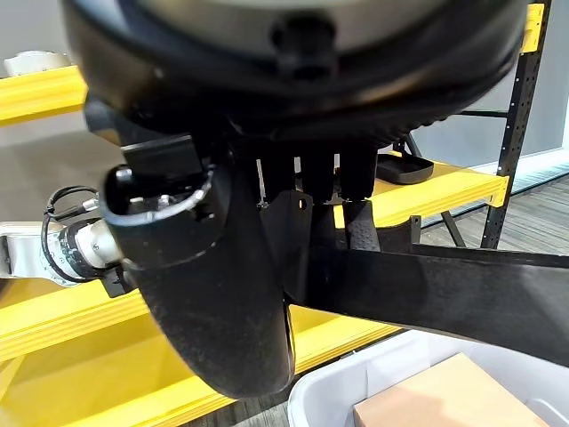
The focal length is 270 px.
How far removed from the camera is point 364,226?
0.392ft

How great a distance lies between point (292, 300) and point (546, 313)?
3.13 inches

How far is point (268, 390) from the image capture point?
0.093 meters

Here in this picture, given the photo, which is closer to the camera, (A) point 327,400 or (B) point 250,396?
(B) point 250,396

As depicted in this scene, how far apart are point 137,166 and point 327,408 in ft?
1.667

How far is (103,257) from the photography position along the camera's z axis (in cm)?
28.3

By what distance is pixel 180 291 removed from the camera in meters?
0.064

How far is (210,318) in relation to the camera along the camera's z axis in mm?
68

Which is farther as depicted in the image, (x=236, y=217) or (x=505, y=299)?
(x=505, y=299)

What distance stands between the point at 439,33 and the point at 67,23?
6.3 centimetres

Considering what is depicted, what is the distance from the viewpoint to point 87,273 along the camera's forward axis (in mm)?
287

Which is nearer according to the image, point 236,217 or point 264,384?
point 236,217

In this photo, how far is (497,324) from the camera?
3.29 inches

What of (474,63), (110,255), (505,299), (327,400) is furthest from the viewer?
(327,400)

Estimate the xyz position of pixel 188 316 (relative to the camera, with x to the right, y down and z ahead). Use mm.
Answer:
(-24, 24, 67)

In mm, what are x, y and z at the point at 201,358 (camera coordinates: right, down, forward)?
(-23, 39, 75)

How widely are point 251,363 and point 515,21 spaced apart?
102mm

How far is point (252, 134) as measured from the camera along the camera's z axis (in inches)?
2.50

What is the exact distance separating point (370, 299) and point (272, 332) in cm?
3.9

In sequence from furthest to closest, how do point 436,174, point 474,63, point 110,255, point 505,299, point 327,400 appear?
point 436,174 > point 327,400 > point 110,255 > point 505,299 > point 474,63

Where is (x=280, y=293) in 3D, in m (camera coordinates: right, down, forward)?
(-0.001, 0.023, 0.083)

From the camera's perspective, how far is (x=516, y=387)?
1.391 feet
